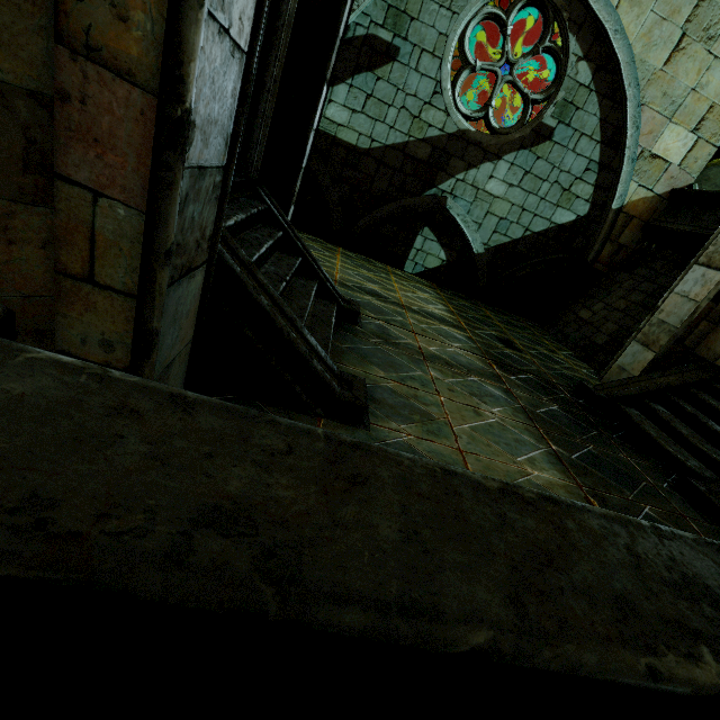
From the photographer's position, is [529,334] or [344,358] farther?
[529,334]

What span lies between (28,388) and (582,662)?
183 centimetres

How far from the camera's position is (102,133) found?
1.37m

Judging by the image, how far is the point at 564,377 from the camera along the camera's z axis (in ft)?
23.1

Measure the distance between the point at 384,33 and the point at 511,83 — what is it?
3.14 meters

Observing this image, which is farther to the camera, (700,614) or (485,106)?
(485,106)

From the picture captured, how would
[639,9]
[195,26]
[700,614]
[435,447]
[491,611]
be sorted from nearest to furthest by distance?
1. [491,611]
2. [195,26]
3. [700,614]
4. [435,447]
5. [639,9]

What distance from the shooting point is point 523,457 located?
12.5ft

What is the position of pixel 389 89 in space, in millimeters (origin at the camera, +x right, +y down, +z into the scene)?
(688, -6241, 8305)

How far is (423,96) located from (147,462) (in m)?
10.00

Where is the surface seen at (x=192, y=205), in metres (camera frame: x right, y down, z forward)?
(-0.81, -0.75, 1.74)

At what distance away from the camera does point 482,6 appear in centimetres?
774

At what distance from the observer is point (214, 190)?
1964mm

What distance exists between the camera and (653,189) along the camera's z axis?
30.9ft

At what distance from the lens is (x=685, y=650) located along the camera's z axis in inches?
46.9

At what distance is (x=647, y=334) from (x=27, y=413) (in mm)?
9077

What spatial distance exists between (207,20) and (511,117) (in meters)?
15.9

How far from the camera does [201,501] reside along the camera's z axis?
101cm

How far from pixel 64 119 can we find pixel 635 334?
9055 mm

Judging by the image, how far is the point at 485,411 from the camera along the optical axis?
175 inches

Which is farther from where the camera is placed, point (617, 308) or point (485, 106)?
point (617, 308)

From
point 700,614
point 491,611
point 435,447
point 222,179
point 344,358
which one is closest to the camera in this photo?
point 491,611

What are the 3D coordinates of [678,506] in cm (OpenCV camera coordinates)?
(370, 170, 418)
